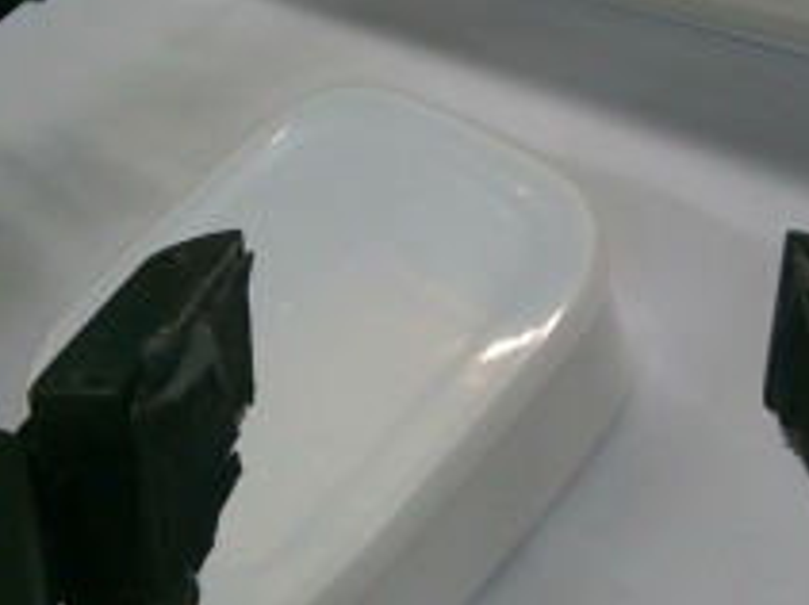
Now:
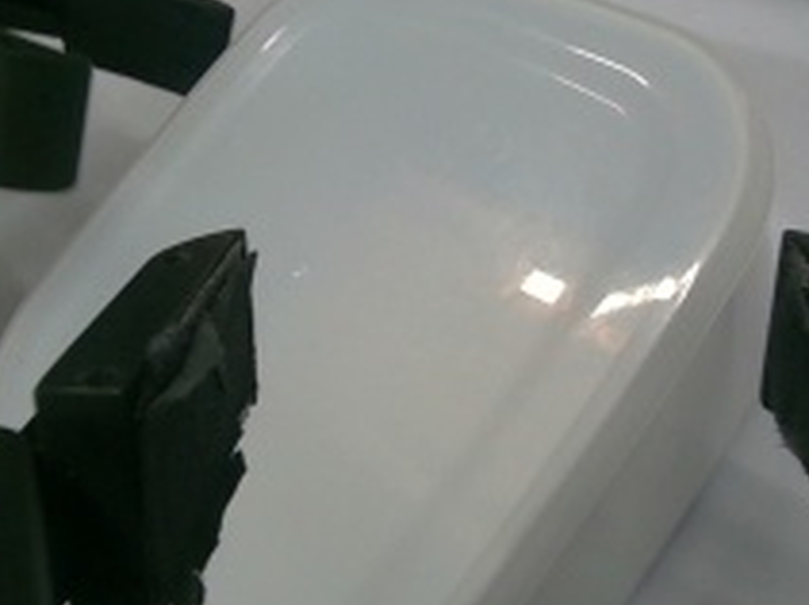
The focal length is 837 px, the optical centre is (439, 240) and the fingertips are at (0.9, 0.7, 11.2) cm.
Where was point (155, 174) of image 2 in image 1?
[176, 226]
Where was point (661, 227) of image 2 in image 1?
[532, 298]
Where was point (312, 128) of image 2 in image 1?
[303, 207]
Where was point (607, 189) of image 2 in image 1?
[501, 270]
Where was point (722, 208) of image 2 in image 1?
[572, 288]
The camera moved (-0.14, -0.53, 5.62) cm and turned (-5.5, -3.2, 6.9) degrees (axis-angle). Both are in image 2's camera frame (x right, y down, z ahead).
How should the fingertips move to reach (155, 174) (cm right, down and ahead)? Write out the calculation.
Match in image 1: (176, 226)
Lens distortion: small
With the camera's turn undone = (176, 226) rotated by (5.5, 3.2, -6.9) degrees = (221, 175)
Disparity in x = 221 - 155 = 66 px
Pixels from centre = 221 - 439 = -218 px
Depth = (focal length × move right - pixels from centre × move ahead) / disparity = (837 × (-0.14) - (-218) × 5.62) / 66 = (-117.18 - (-1225.16)) / 66 = 1107.98 / 66 = 16.8 cm
Right of the camera = (x - centre x) × depth / focal length = (155 - 439) × 16.8 / 837 = -5.7 cm
Down from the camera = (y - centre y) × depth / focal length = (174 - 240) × 16.8 / 837 = -1.3 cm
From the fingertips = (right, down, depth) - fingertips = (-5.7, -1.3, 16.8) - (0.9, 0.7, 11.2) = (-6.6, -2.0, 5.6) cm
Between the fingers? no
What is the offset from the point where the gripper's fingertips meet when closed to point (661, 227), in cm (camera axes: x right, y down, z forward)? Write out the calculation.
Match in image 1: (532, 298)
Lens distortion: small
With the camera's turn undone = (532, 298) rotated by (5.5, 3.2, -6.9) degrees = (581, 203)
Disparity in x = 581 - 661 = -80 px
Pixels from centre = 581 - 439 = 142 px
Depth = (focal length × move right - pixels from centre × move ahead) / disparity = (837 × (-0.14) - 142 × 5.62) / (-80) = (-117.18 - 798.04) / (-80) = -915.22 / (-80) = 11.4 cm
Right of the camera = (x - centre x) × depth / focal length = (661 - 439) × 11.4 / 837 = 3.0 cm
Down from the camera = (y - centre y) × depth / focal length = (227 - 240) × 11.4 / 837 = -0.2 cm
From the fingertips = (right, down, depth) - fingertips = (3.0, -0.2, 11.4) - (0.9, 0.7, 11.2) = (2.1, -0.9, 0.2) cm
Between the fingers? maybe
